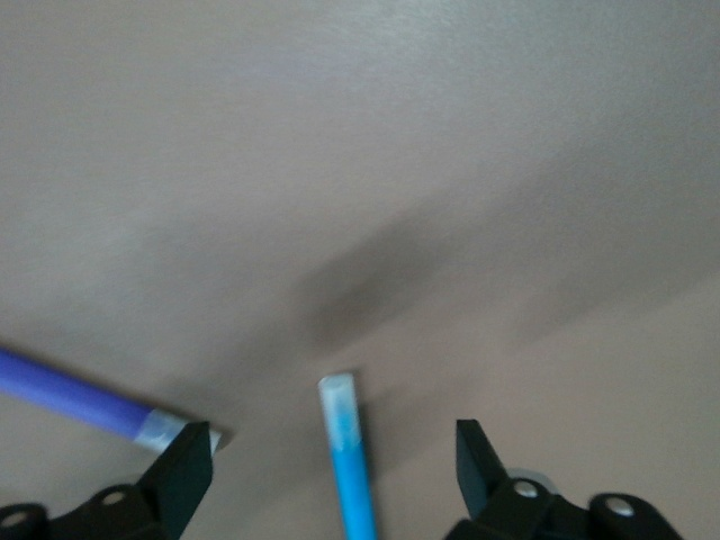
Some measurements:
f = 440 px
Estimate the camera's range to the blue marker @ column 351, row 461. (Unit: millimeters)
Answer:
~210mm.
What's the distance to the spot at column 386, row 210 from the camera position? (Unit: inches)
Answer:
~7.3in.
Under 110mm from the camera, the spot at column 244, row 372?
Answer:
Nope.
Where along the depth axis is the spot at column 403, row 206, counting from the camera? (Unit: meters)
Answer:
~0.185m.
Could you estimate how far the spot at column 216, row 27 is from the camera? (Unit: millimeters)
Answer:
~163mm.
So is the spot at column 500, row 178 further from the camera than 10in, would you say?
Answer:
Nope.
